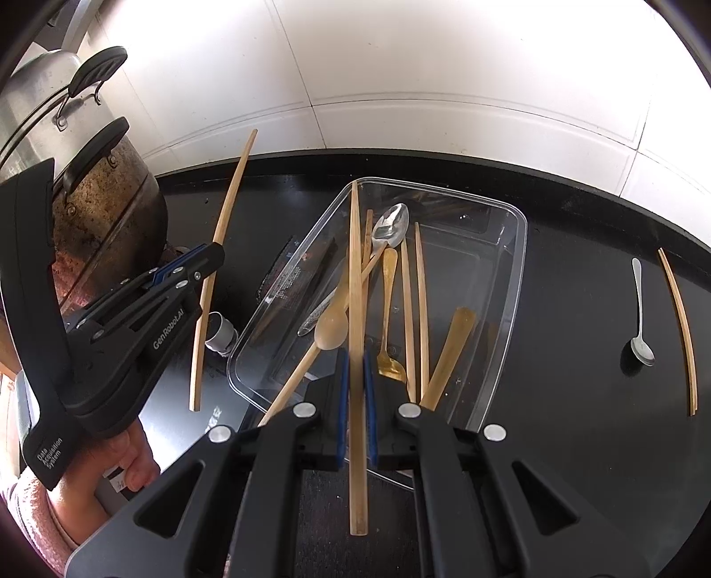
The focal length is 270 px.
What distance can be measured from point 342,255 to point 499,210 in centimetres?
19.2

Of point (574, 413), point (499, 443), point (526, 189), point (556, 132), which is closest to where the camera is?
point (499, 443)

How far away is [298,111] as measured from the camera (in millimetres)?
368

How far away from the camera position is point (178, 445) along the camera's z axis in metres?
0.254

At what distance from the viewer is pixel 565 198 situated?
28.2 cm

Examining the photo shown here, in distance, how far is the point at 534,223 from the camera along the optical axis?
278mm

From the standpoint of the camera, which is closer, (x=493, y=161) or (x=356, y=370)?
(x=356, y=370)

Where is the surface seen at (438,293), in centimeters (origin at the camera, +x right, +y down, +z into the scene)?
(8.3, -0.1, 26.5)

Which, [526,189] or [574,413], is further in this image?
[526,189]

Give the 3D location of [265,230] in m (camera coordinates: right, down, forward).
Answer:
(-0.128, -0.092, 0.375)

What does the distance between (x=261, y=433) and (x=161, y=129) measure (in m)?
0.774

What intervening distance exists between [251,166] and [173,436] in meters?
0.490

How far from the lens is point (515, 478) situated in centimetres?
4.7

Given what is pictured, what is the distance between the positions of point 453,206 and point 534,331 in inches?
6.46

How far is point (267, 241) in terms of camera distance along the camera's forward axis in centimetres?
36.1

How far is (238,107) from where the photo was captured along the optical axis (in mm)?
385

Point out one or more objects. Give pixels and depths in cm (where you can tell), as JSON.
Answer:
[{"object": "black worktop", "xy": [556, 276], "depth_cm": 23.5}, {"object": "loose chopstick", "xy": [685, 329]}, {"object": "wooden spoon", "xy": [331, 331]}, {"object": "gold-coloured fork", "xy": [386, 311], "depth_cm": 26.9}, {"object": "small metal spoon", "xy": [642, 311]}]

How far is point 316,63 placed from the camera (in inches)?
11.16
